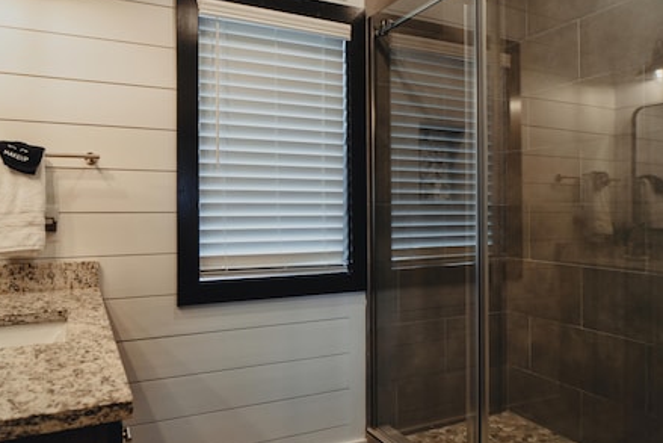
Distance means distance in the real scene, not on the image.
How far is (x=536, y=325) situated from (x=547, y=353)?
129 mm

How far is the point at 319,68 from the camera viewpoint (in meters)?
2.08

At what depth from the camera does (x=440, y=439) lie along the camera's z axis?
79.7 inches

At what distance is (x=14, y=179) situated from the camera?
145 centimetres

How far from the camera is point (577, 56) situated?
1991 mm

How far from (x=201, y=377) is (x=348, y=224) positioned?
3.12 feet

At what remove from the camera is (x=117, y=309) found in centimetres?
172

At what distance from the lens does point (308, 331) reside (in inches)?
82.7

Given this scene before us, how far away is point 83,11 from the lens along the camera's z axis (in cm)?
163

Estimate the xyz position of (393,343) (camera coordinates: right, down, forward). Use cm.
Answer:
(29, 58, 220)

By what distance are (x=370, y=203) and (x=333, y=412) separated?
3.31 feet

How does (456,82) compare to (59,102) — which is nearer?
(59,102)

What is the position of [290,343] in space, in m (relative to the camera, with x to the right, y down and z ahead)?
(-0.19, 0.55, 2.06)

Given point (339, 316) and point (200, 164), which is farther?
point (339, 316)

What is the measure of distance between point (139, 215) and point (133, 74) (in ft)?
1.84

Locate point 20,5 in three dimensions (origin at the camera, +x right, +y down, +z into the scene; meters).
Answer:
(-1.14, -0.79, 1.53)

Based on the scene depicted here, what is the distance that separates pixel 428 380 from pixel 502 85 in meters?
1.34

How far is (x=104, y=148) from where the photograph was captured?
1.67m

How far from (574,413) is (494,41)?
1.65m

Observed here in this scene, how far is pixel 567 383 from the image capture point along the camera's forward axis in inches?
85.0

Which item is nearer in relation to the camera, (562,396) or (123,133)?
(123,133)
